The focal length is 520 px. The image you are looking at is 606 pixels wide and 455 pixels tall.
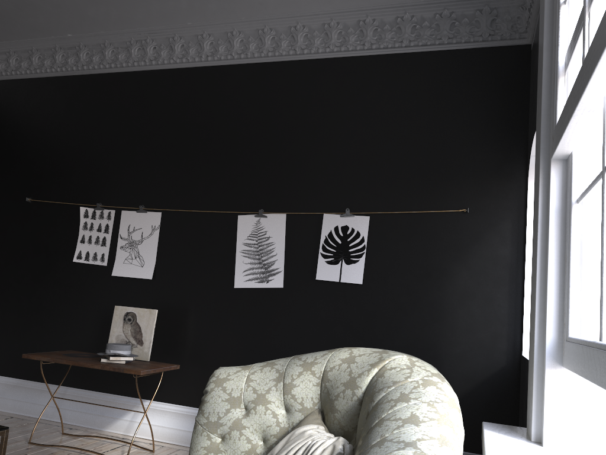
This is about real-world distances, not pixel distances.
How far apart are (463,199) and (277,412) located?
8.11 ft

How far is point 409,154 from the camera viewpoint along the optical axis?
14.3 feet

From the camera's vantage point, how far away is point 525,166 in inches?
160

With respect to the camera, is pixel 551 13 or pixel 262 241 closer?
pixel 551 13

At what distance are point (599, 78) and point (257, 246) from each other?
3640 millimetres

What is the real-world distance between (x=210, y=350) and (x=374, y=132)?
2.39m

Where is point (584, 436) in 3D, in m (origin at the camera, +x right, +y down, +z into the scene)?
(0.98, 0.69, 1.83)

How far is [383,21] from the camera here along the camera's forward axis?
4.56m

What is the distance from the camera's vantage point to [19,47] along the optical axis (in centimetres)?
580

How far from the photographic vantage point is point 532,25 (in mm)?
3935

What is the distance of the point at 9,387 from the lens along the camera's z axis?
526cm

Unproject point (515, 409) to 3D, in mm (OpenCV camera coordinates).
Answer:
(1558, 1260, 3854)

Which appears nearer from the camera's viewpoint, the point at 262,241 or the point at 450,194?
the point at 450,194

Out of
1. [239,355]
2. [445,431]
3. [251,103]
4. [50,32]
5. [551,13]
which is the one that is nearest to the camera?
[445,431]

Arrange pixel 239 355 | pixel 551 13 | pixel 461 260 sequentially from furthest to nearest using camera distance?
pixel 239 355 → pixel 461 260 → pixel 551 13

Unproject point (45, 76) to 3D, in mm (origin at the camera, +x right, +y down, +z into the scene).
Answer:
(-2810, -1763, 5721)

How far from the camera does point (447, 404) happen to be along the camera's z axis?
1.79 meters

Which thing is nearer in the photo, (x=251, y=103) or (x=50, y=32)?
(x=251, y=103)

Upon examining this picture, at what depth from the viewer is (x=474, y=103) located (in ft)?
14.0

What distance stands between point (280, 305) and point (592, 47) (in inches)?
140

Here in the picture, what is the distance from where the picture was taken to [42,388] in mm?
5140

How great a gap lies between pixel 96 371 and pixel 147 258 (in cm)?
118

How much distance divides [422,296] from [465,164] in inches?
43.7
